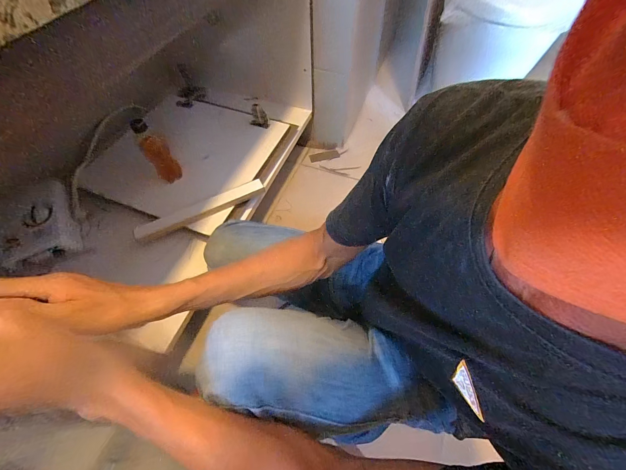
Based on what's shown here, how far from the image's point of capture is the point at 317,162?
1025 mm

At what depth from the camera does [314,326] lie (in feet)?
1.07

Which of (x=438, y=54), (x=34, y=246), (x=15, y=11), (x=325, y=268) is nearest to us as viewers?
(x=15, y=11)

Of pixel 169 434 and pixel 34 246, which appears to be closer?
pixel 169 434

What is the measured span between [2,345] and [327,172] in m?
0.91

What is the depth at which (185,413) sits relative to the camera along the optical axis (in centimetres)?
23.5

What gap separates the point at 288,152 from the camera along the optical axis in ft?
2.78

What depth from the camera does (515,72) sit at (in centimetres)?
139.7

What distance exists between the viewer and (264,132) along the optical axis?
0.85 meters

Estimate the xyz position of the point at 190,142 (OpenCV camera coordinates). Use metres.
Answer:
(-0.365, -0.273, 0.793)

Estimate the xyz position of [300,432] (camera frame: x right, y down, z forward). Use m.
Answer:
(-0.013, 0.204, 0.277)

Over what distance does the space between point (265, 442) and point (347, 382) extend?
106 mm

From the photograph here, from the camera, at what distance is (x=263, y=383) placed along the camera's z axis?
0.27 m

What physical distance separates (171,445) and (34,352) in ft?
0.42

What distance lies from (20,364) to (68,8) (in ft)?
0.94

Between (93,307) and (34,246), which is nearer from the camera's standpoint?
(93,307)

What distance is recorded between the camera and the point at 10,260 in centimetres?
60.8

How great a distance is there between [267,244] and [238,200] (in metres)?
0.19

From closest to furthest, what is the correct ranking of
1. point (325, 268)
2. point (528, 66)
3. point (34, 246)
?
1. point (325, 268)
2. point (34, 246)
3. point (528, 66)

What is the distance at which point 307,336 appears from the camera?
11.98 inches

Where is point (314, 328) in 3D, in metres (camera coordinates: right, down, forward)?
(0.002, 0.113, 0.321)

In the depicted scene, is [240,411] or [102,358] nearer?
[102,358]

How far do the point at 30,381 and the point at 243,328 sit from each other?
0.524 feet
